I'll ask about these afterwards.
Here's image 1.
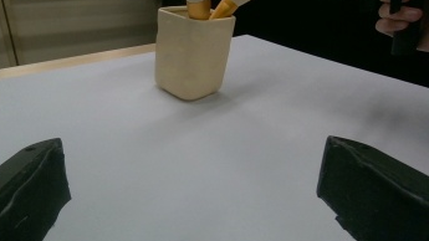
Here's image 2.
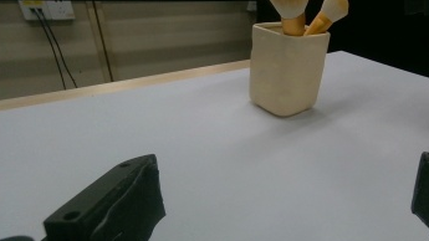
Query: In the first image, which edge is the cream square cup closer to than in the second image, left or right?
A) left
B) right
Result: A
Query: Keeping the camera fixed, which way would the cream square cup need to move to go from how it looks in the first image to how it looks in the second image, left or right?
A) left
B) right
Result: B
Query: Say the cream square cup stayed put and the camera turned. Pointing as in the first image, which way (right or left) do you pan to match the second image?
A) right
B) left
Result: B
